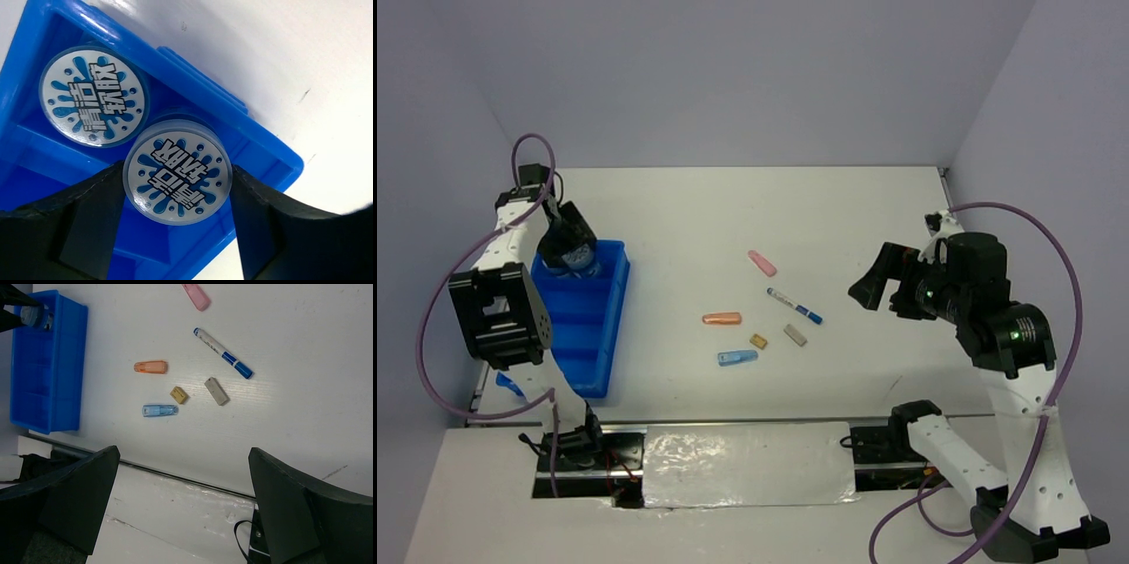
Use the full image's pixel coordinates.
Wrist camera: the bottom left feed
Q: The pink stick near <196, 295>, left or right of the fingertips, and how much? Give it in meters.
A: Roughly 0.013 meters to the right for the pink stick near <196, 295>.
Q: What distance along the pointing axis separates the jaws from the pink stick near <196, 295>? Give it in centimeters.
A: Approximately 38.4 centimeters.
